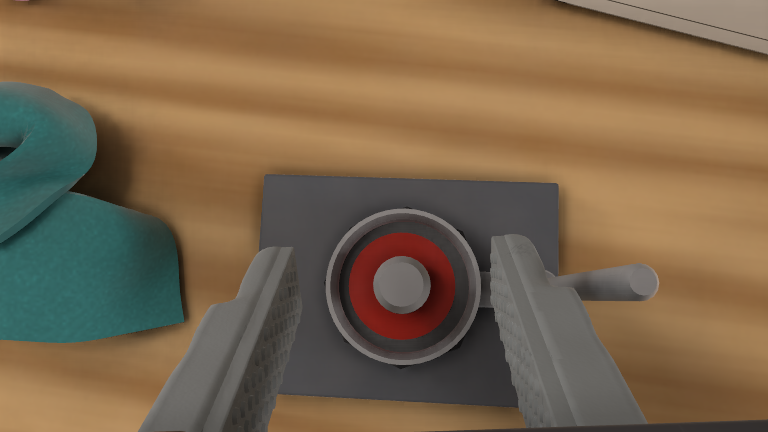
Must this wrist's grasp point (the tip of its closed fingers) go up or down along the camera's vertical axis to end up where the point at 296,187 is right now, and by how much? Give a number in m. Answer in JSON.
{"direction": "up", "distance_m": 0.030}

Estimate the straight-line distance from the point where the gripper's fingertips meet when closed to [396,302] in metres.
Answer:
0.079

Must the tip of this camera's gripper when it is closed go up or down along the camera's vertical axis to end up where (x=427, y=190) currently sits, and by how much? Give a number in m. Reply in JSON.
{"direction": "up", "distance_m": 0.029}

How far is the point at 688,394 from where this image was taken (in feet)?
0.953

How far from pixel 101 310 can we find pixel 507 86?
235 millimetres

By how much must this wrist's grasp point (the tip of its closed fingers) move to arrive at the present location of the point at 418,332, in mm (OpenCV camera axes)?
(13, 36, 100)

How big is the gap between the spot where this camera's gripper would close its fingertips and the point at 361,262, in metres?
0.107

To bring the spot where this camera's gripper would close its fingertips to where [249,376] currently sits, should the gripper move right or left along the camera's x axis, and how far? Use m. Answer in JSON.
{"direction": "left", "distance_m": 0.029}

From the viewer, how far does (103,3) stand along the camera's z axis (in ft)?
1.113

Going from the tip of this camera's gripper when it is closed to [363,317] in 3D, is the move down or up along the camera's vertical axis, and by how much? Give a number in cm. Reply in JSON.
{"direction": "down", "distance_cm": 3.0}

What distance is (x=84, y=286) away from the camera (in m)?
0.277

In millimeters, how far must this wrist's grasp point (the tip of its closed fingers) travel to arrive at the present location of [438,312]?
107

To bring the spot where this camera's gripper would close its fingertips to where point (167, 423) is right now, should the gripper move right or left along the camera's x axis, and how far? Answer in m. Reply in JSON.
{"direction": "left", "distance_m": 0.038}

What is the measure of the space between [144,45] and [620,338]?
0.301 metres

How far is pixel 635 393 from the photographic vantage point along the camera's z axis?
0.292 metres

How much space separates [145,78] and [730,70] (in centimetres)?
31.7

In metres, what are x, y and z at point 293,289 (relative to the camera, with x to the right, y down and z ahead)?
(-0.024, 0.019, 0.155)

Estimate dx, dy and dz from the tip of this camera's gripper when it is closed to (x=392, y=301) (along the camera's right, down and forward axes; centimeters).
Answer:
(0.1, 1.9, 7.7)

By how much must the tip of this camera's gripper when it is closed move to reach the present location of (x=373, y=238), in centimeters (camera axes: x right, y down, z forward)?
(-0.8, -0.5, 11.1)

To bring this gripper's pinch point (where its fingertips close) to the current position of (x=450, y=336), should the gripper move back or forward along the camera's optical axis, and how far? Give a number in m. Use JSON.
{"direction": "forward", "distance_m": 0.094}
